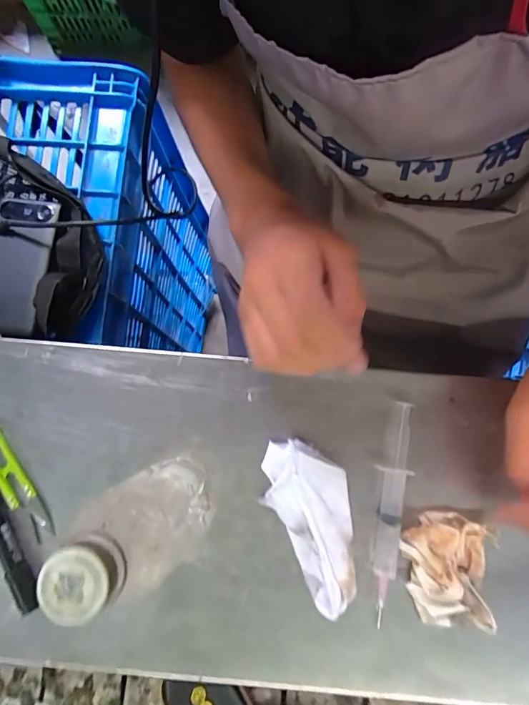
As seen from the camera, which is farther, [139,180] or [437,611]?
[139,180]

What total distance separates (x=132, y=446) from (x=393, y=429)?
21.4 centimetres

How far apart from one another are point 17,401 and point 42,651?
0.624 feet

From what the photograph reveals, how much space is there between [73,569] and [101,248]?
1.246 ft

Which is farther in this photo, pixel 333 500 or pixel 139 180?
pixel 139 180

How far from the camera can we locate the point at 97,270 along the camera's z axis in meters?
0.466

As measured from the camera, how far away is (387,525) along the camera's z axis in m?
0.327

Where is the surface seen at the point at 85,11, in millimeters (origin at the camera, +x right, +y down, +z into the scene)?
(-445, -849, 1058)

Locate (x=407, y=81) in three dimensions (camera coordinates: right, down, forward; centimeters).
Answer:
(7.6, -14.5, 22.7)

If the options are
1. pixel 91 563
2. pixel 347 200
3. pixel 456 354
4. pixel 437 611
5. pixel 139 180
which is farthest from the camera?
pixel 139 180

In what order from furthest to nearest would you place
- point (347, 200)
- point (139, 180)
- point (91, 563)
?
1. point (139, 180)
2. point (347, 200)
3. point (91, 563)

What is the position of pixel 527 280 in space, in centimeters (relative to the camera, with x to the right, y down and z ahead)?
(25.9, -7.1, 42.0)

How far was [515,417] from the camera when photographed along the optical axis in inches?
11.54

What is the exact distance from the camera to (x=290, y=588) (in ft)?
1.084

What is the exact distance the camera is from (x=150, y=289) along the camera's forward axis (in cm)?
62.9

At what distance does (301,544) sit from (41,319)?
12.39 inches

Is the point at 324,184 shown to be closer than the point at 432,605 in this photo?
No

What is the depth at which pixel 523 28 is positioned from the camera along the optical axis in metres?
0.198

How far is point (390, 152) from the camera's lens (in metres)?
0.323

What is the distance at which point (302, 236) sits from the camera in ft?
0.873

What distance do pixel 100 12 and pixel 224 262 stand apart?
0.994 metres

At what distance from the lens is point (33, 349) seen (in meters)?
0.354

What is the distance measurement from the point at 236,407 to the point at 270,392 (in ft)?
0.099
